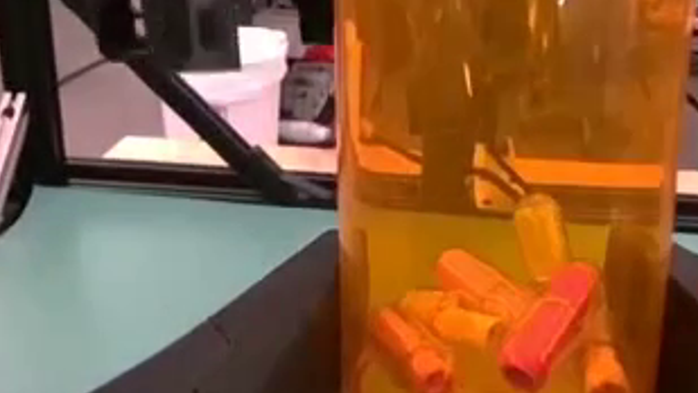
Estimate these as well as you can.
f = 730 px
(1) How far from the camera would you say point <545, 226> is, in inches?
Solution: Around 3.0 in.
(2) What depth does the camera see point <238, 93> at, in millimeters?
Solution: 2327 mm or so.
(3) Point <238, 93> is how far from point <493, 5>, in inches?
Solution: Roughly 90.8 in.
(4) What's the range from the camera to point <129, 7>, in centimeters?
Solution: The camera is 24.8 cm from point <129, 7>.
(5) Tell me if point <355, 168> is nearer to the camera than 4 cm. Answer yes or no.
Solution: no
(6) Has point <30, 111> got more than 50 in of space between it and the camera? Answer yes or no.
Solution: no
